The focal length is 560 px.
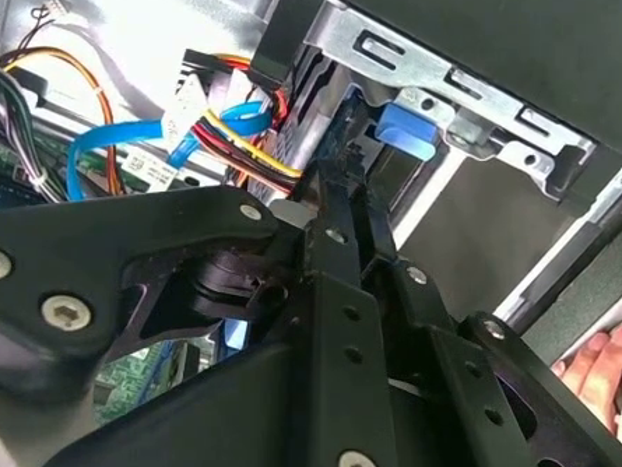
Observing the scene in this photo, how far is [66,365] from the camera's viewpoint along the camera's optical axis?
0.065 metres

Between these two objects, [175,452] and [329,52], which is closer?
[175,452]

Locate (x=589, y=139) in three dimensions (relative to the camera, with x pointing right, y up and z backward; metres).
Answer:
(0.072, 0.025, -0.145)

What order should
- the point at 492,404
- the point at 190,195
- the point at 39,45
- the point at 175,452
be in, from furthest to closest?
1. the point at 39,45
2. the point at 190,195
3. the point at 492,404
4. the point at 175,452

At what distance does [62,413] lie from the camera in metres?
0.068

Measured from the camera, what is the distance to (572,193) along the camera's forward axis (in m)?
0.154

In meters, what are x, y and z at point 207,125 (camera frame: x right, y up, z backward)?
(-0.030, 0.031, -0.160)

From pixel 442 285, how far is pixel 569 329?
0.272 feet

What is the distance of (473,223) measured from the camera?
0.812 feet

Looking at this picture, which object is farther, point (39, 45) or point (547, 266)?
point (39, 45)

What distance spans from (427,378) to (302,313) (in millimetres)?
24

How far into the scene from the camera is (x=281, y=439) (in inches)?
2.77

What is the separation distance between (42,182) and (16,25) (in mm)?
93

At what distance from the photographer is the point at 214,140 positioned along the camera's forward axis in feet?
0.524

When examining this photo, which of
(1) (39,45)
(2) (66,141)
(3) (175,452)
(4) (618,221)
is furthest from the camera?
(2) (66,141)

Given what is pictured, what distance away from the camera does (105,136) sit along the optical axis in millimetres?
190

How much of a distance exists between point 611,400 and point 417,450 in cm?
38.2

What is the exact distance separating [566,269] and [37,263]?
148mm

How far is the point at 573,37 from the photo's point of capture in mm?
127

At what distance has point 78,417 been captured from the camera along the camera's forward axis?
0.225 ft

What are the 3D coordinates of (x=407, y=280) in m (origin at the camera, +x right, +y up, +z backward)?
(0.022, -0.011, -0.127)

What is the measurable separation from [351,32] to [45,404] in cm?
10.0

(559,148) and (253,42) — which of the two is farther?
(253,42)
